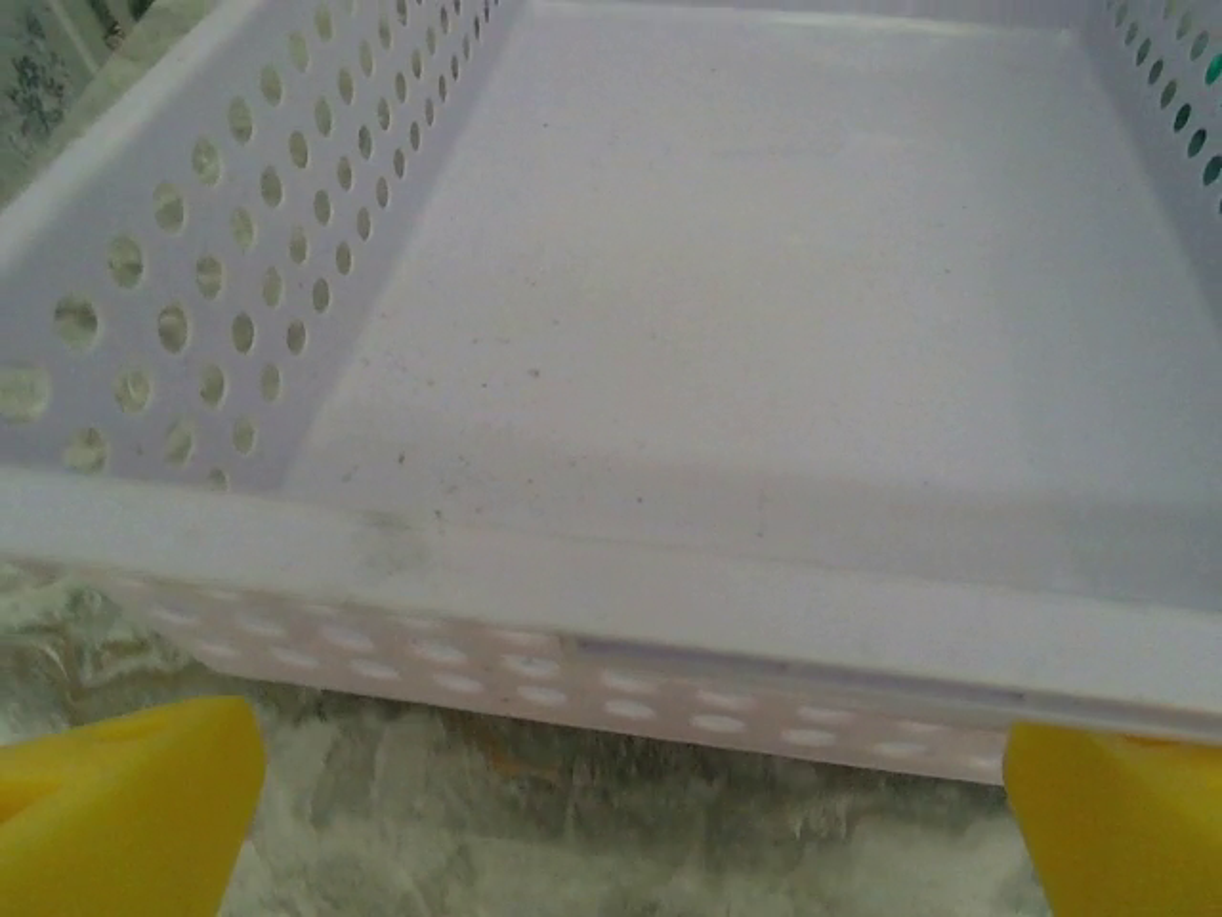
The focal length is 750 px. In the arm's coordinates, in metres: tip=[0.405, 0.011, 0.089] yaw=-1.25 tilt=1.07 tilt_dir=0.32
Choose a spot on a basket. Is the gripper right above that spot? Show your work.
Basket: at (722, 373)
Going straight down, the gripper lands at: (633, 838)
Gap right in the image: about 0.026 m
Gap up in the image: about 0.119 m
Image right, in the arm's axes = (cos(yaw), sin(yaw)) = (cos(-1.25), sin(-1.25)) = (0.315, -0.949)
Image up, in the arm's axes = (-sin(yaw), cos(yaw)) = (0.949, 0.315)
Move = gap right * image right + gap up * image up = 0.026 * (0.315, -0.949) + 0.119 * (0.949, 0.315) = (0.121, 0.013) m
New position = tip + move = (0.405, 0.011) + (0.121, 0.013) = (0.526, 0.024) m
Distance to move = sqrt(0.121^2 + 0.013^2) = 0.122 m
Lined up (within 0.02 m)? 0.122 >= 0.02, so no
